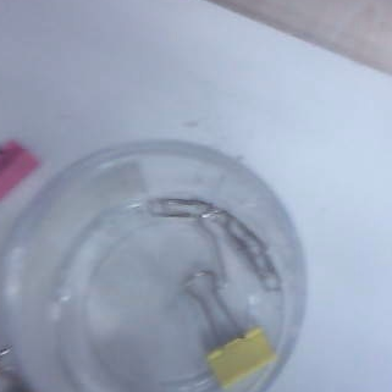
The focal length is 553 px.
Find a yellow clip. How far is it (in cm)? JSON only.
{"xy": [239, 355], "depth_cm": 23.0}
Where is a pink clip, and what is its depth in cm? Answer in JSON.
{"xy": [0, 169], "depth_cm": 24.1}
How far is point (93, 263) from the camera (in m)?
0.240
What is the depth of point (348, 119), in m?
0.265
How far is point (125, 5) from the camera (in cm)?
27.3
